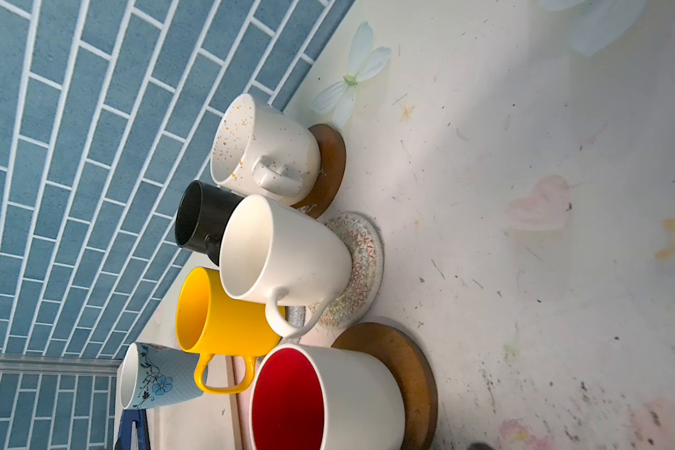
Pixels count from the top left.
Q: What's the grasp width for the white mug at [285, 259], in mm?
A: Maybe 114 mm.
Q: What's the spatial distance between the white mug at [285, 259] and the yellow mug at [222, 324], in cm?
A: Around 11.1 cm.
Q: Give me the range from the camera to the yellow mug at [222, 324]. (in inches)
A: About 13.4 in from the camera.
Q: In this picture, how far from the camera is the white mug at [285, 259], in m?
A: About 0.268 m.
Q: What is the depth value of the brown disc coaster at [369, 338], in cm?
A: Its depth is about 29.4 cm.
